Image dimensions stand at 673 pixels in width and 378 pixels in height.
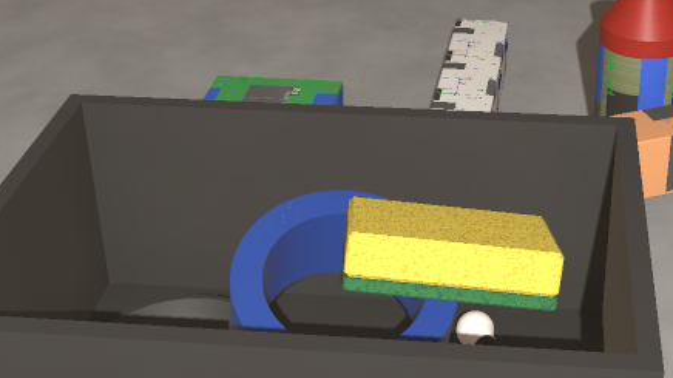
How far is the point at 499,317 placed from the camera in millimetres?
668

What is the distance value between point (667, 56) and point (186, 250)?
0.331 meters

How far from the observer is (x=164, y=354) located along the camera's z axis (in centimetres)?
47.9

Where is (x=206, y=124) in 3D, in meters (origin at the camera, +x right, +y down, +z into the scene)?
(-0.069, -0.034, 0.646)

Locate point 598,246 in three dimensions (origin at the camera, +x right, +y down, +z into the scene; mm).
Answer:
(141, 31, 646)

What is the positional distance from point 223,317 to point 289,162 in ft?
0.288

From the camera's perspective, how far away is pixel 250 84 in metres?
0.849

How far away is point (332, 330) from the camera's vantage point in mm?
664

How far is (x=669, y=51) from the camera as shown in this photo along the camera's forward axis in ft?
2.519

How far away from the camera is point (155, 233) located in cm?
68.9

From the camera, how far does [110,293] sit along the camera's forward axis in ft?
2.306

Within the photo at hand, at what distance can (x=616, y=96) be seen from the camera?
792 millimetres

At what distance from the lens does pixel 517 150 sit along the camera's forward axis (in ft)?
2.046

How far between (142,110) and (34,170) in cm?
7.4

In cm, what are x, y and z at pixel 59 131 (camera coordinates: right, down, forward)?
(-14.0, -2.9, 62.4)
